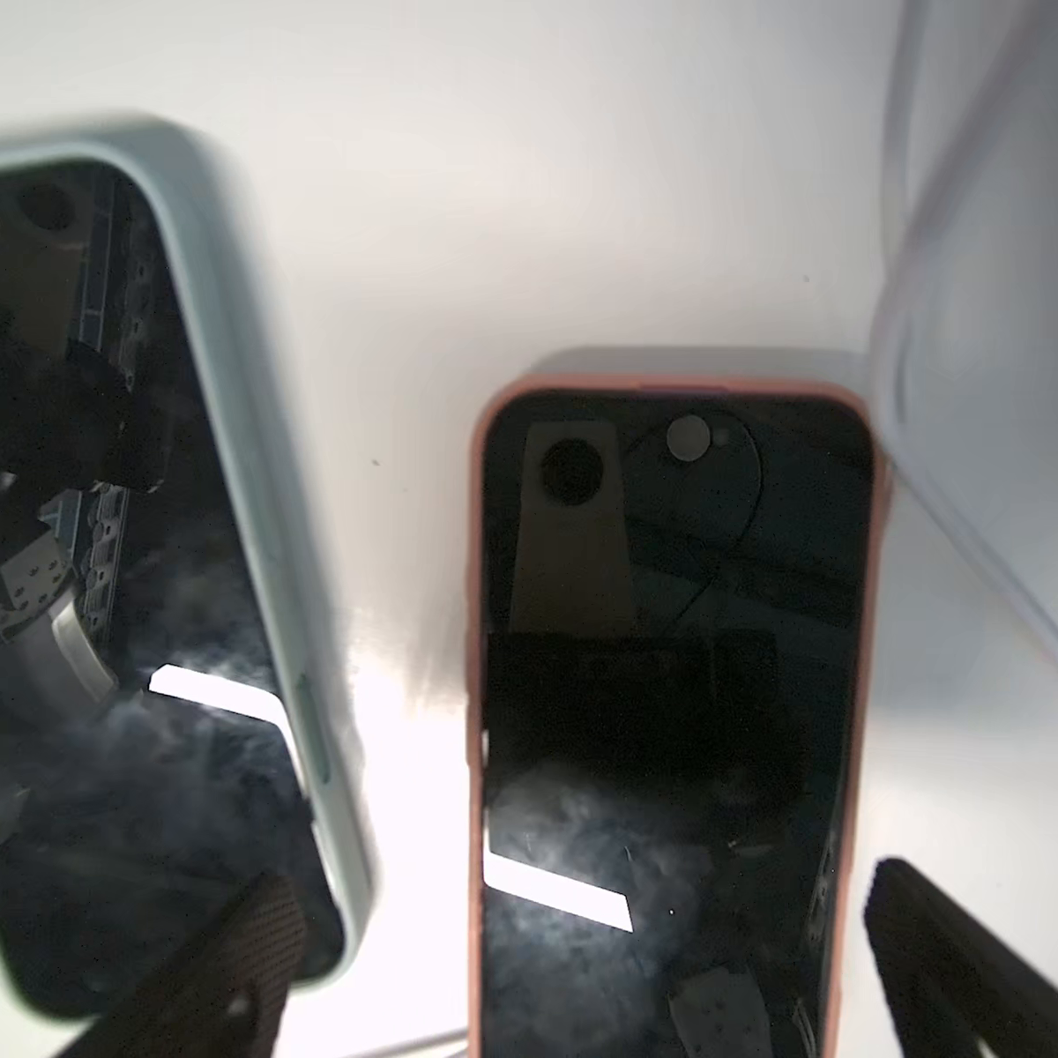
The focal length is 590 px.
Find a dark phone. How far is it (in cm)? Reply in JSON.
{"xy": [679, 519], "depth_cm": 11.0}
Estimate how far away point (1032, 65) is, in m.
0.107
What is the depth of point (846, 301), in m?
0.113
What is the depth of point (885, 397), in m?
0.116
